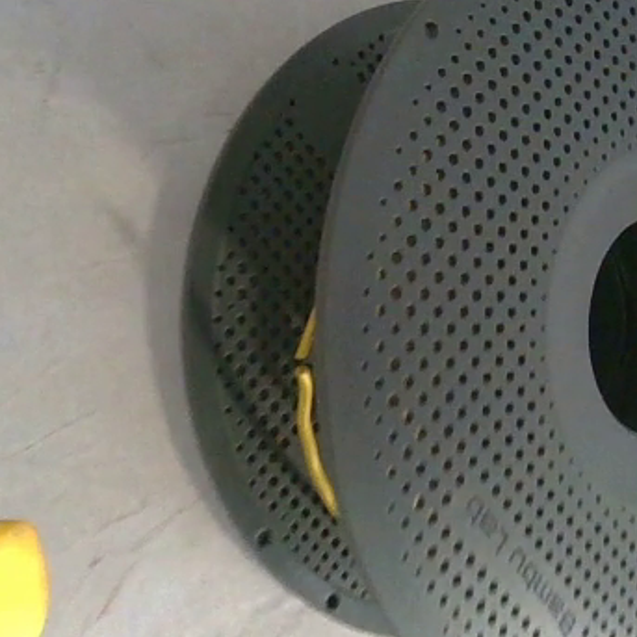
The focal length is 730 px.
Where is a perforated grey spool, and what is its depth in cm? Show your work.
Location: (255, 242)
Edge pixels: (278, 575), (304, 47)
Span in the image = sqrt((304 - 278)**2 + (575 - 47)**2) = 529 px
Physical span ~ 14.1 cm
Distance = focal length * physical span / span in the image = 730 * 14.1 / 529 = 19.5 cm
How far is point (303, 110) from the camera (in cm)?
19.6
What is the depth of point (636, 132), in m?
0.17
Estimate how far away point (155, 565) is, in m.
0.17
